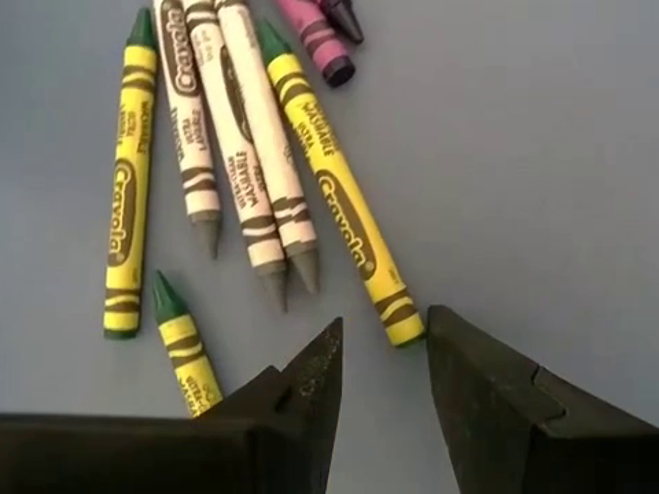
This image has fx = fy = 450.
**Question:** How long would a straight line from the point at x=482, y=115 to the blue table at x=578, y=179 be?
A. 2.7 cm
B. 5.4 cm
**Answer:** A

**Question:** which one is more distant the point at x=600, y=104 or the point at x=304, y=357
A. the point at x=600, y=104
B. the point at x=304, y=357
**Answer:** A

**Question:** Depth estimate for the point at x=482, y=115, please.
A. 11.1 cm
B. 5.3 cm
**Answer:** A

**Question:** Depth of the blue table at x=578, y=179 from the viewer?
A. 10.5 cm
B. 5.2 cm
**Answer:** A

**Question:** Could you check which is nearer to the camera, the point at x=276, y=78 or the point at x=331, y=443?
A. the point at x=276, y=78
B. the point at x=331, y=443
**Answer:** B

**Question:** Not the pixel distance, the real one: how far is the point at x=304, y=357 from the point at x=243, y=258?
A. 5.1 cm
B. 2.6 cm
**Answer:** A

